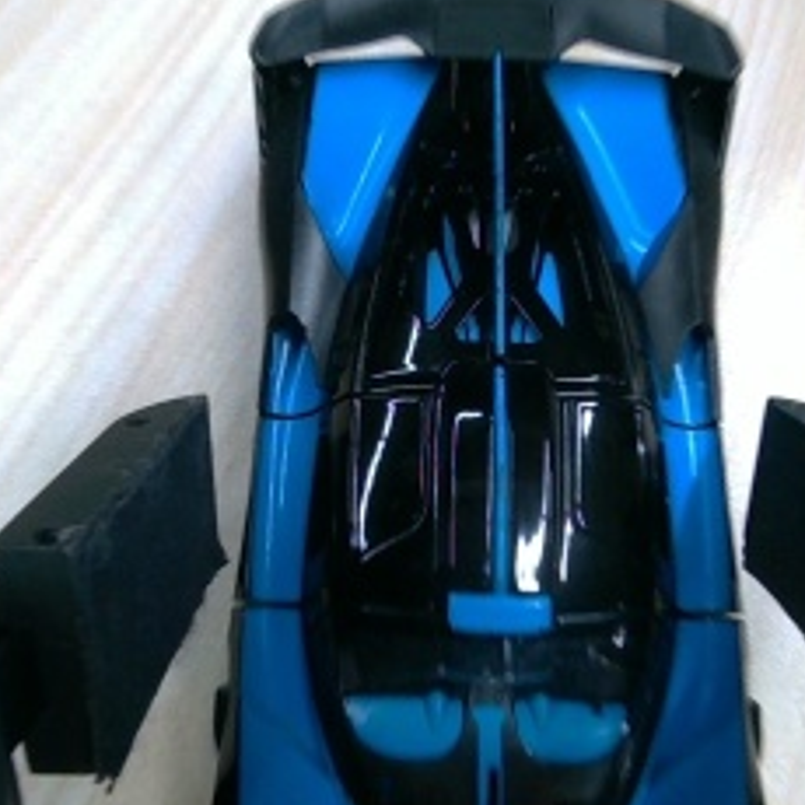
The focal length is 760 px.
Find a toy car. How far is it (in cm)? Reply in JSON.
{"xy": [484, 631], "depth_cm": 7.8}
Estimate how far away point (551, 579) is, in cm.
8.0
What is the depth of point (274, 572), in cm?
8.7
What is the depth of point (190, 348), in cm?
12.9
